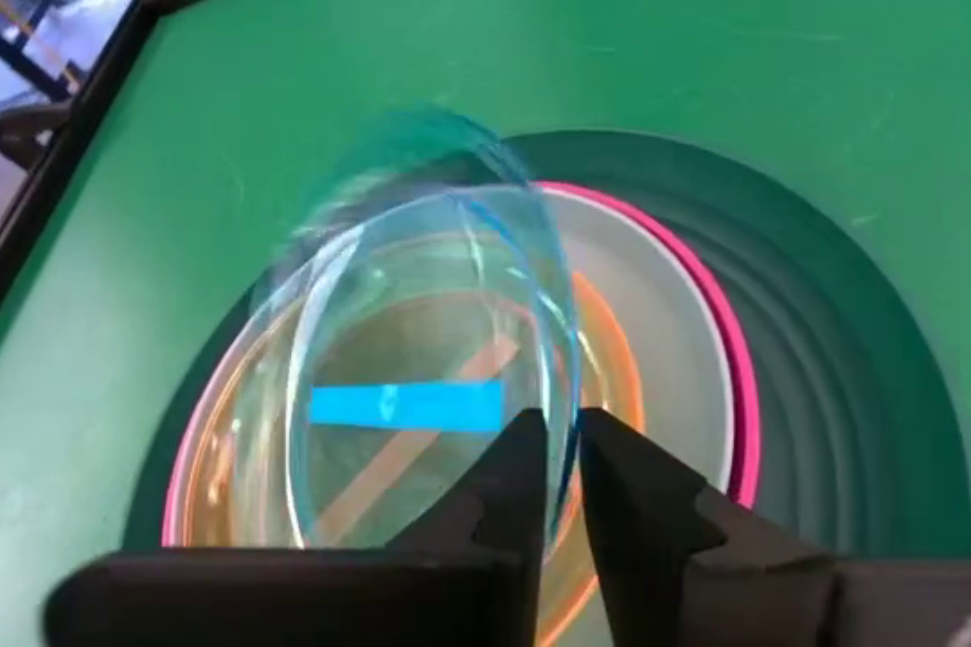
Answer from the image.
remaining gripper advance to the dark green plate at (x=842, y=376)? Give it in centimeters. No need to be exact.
5 centimeters
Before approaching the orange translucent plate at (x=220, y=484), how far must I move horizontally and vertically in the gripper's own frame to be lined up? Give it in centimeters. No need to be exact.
left: 9 centimeters; down: 5 centimeters
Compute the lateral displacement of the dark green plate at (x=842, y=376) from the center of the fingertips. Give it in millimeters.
right: 83 millimeters
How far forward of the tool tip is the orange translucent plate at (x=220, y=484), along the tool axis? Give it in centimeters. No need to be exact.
5 centimeters
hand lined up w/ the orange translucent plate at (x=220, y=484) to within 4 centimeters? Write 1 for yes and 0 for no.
0
